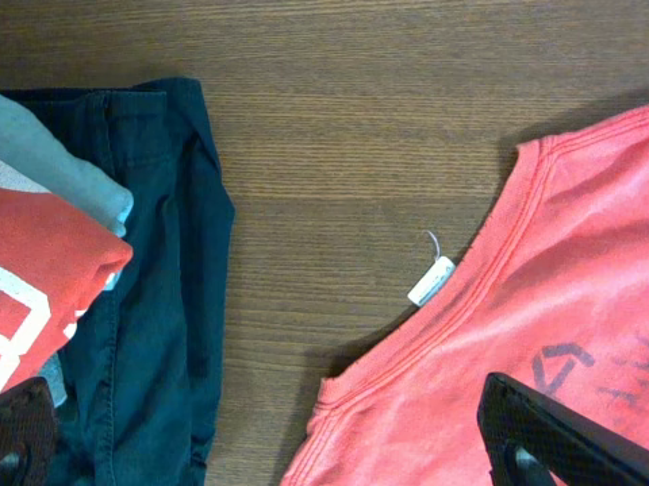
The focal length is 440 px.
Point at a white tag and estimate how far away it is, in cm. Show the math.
Location: (436, 277)
Endpoints: (413, 303), (450, 260)
Apparent size = sqrt((450 - 413)**2 + (303 - 260)**2) = 57 px
Physical size ~ 3.4 cm
Depth = focal length * physical size / apparent size = 440 * 3.4 / 57 = 26.2 cm
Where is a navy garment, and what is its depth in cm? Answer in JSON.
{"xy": [141, 355], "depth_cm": 23.2}
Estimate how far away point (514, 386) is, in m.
0.084
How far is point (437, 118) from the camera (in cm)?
27.2
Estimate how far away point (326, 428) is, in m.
0.256
